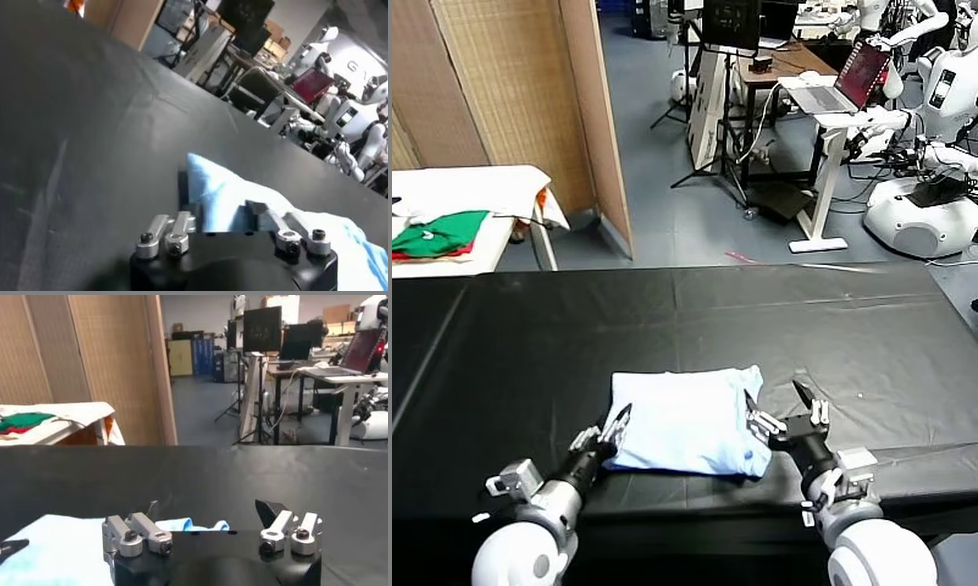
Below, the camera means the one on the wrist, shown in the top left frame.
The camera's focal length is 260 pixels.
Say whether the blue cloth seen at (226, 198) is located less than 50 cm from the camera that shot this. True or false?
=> True.
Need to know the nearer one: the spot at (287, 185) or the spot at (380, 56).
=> The spot at (287, 185).
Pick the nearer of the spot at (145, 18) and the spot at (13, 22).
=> The spot at (13, 22).
